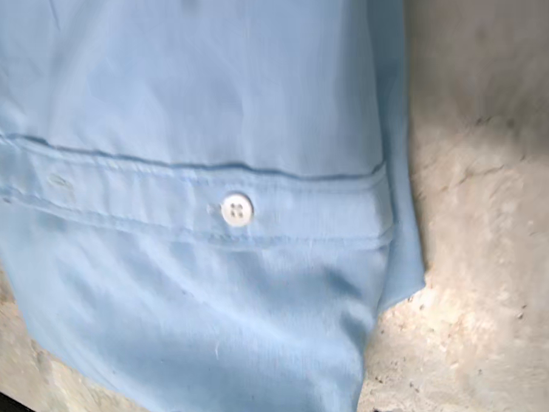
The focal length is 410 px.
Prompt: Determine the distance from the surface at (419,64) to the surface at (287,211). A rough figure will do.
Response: ~0.07 m.

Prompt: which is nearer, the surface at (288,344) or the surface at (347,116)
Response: The surface at (347,116).

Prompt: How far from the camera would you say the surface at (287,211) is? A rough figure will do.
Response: ~0.15 m.

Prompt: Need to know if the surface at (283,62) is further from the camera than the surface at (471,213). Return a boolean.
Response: False

